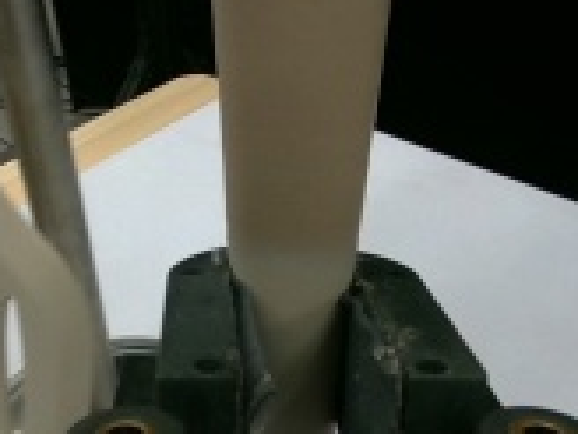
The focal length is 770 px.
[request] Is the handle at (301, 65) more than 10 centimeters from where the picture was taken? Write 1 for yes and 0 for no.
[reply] 0
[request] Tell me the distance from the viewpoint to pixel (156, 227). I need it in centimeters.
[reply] approximately 47.3 centimeters
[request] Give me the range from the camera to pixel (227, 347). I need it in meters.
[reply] approximately 0.078 meters
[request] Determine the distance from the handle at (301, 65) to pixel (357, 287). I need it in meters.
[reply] approximately 0.030 meters
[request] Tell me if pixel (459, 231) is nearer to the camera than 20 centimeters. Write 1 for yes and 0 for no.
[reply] 0
